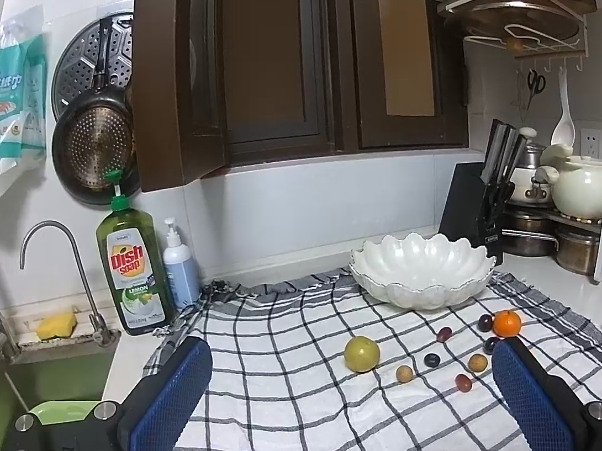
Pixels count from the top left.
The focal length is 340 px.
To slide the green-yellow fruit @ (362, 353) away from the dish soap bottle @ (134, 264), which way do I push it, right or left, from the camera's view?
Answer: right
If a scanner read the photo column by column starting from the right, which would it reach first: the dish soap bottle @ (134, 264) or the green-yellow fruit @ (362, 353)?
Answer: the green-yellow fruit
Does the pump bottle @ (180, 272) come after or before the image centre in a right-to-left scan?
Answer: after
